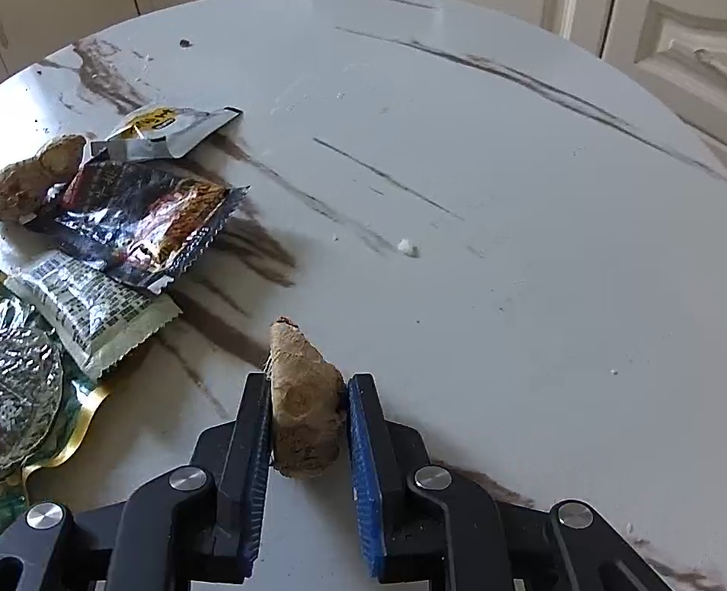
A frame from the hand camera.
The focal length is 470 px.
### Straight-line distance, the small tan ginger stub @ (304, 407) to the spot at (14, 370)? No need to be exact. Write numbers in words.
Eleven centimetres.

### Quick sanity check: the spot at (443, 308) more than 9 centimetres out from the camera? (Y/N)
Y.

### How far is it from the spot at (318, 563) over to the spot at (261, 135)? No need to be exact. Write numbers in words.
Eighteen centimetres.

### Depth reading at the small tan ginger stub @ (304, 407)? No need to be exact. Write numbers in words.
Ten centimetres.

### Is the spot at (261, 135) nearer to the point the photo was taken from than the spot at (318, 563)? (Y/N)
N.

